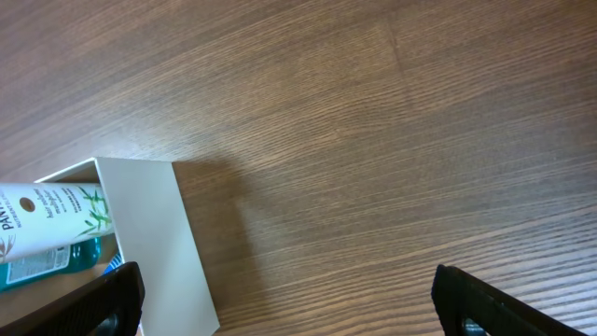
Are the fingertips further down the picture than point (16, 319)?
No.
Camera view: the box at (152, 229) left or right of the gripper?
Left.
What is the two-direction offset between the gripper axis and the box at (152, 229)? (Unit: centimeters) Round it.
Left by 13 cm, down by 9 cm.
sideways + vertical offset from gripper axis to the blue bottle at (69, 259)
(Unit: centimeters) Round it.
Left by 24 cm, down by 15 cm.
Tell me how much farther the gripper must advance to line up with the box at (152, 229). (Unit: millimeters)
About 149 mm.
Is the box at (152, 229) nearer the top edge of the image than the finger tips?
Yes.
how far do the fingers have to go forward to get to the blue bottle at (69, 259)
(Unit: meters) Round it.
About 0.17 m.
